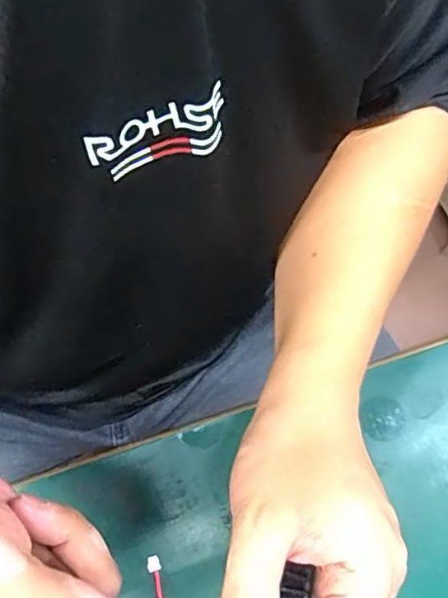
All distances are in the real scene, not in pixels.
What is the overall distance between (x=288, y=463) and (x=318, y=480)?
15 mm

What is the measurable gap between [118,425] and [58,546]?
285mm

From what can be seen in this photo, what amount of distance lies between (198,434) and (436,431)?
155 millimetres

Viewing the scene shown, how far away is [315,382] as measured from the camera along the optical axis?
272mm

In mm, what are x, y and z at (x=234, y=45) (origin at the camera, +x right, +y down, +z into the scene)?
(4, -88, 222)

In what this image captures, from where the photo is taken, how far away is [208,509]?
365mm

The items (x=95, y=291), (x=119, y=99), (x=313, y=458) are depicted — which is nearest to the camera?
(x=119, y=99)

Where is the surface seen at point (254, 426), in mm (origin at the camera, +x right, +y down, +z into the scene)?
(14, 58, 266)

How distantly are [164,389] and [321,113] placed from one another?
11.62 inches

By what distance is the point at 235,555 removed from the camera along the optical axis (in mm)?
233

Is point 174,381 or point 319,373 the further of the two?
point 174,381

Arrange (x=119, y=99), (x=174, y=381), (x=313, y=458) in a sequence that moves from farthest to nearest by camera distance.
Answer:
1. (x=174, y=381)
2. (x=313, y=458)
3. (x=119, y=99)

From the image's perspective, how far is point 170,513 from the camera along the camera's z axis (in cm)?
36.3

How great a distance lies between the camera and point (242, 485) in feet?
0.82

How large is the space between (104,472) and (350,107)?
0.842 ft

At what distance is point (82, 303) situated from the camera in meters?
0.32

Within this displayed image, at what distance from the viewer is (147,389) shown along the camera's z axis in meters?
0.50

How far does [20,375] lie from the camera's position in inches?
14.63

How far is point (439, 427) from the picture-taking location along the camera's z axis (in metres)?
0.38

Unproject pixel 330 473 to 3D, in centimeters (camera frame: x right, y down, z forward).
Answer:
(4.4, 7.2, 23.8)

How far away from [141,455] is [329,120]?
229 millimetres

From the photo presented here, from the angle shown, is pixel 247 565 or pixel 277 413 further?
pixel 277 413
